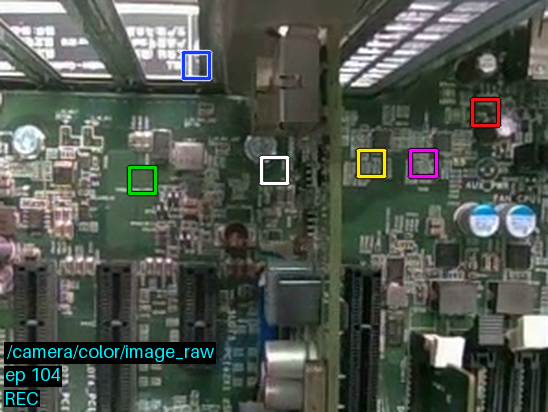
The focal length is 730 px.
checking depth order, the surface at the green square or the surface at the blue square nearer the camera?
The surface at the blue square

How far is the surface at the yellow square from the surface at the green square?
58 mm

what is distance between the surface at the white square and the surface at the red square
57 mm

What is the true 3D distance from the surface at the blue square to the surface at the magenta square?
66 mm

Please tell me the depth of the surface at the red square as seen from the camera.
192 mm

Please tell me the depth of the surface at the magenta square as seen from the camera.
190 mm

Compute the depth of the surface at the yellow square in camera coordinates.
189 mm

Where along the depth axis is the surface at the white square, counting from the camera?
187 mm

